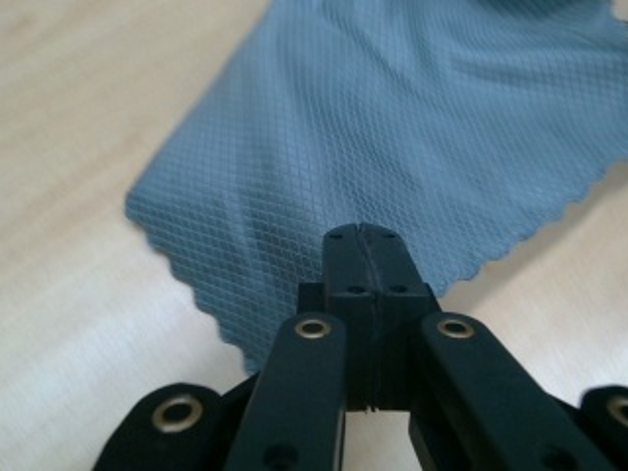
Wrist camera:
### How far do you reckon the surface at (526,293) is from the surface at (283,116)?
I'd say 106 millimetres.

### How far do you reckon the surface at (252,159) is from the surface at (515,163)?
I'd say 97 millimetres.

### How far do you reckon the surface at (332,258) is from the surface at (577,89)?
I'd say 143 millimetres.

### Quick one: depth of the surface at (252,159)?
Its depth is about 146 millimetres.

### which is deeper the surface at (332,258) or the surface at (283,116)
the surface at (283,116)

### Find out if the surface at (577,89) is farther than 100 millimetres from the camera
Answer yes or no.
Yes

